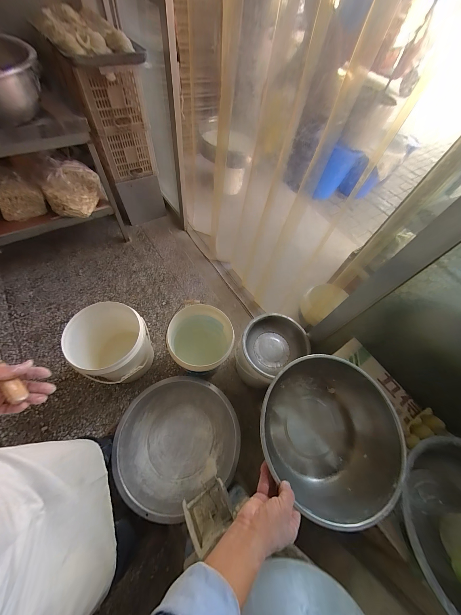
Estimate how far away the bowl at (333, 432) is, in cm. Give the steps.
Edges: (332, 355), (332, 529)
Real size ≈ 37.8 cm
Size in the image = 529 − 355 = 174 px
Focal length ≈ 220 px
Distance from the camera = focal length × real size / size in the image = 220 × 37.8 / 174 = 47.8 cm
